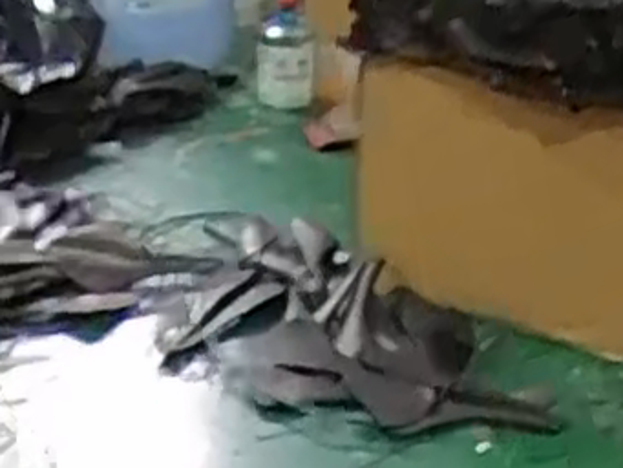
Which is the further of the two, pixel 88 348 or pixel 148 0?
pixel 148 0

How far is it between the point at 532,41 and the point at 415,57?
0.135m

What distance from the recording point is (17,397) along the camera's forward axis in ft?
4.459

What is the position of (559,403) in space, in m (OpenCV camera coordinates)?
(0.271, 0.185, 1.358)

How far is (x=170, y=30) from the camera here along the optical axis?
7.186ft

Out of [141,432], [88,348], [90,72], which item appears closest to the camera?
[141,432]

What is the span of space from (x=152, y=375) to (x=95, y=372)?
0.064 meters

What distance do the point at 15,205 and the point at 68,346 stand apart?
0.260m

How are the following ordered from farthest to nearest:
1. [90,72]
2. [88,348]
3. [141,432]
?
[90,72] > [88,348] > [141,432]

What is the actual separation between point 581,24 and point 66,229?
682 millimetres

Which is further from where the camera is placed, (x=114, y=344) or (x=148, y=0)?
(x=148, y=0)

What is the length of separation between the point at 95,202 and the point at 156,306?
23.1cm

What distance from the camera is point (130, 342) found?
1475 millimetres

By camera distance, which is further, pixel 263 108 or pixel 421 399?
pixel 263 108

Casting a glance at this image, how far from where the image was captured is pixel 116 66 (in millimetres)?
2109

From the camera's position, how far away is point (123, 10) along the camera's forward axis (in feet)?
6.698

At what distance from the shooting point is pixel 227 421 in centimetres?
133.4

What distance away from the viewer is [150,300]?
1.536m

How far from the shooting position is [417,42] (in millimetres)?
1389

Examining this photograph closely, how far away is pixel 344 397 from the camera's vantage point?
1.353 m

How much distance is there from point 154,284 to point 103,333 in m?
0.116

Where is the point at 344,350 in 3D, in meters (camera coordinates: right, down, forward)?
(0.037, 0.131, 1.402)

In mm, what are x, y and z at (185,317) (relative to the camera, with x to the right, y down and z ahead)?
(-154, 101, 1518)
